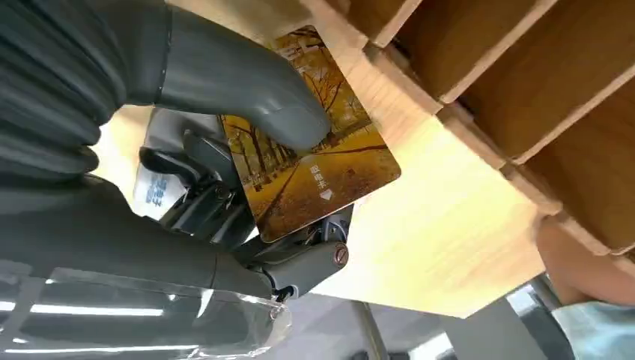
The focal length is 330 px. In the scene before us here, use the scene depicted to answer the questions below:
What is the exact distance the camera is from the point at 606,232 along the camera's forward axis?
103 mm

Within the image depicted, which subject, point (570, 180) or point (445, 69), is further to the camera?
point (570, 180)

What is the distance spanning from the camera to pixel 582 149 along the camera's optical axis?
0.385ft

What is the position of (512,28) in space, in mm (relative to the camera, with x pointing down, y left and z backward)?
(-36, -45, -75)

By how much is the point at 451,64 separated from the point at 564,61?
3.3 centimetres

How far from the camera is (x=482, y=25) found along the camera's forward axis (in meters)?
0.083

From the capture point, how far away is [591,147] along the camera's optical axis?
11.5 centimetres

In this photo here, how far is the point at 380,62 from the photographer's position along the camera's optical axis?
0.073 meters

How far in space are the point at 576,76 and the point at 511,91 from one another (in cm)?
1.7

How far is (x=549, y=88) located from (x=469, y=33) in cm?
2.7

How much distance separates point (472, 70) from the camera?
80 millimetres

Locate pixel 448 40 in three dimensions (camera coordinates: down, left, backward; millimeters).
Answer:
(-40, -37, -92)

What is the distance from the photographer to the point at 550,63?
0.092 metres

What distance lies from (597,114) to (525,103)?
4.8cm

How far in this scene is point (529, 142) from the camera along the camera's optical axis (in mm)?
87

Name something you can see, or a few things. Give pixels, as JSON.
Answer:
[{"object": "card", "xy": [329, 169]}]
